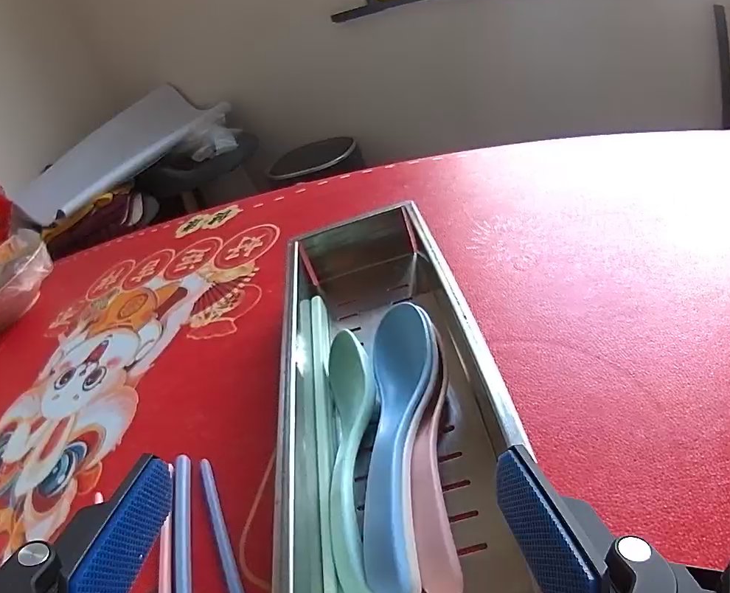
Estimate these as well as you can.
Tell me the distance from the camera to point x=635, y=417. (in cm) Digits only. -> 18.2
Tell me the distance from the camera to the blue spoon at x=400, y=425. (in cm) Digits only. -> 18.5
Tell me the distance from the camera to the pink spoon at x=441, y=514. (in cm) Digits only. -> 15.6
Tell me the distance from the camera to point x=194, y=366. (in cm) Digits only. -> 31.6
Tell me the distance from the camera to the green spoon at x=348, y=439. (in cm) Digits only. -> 19.8
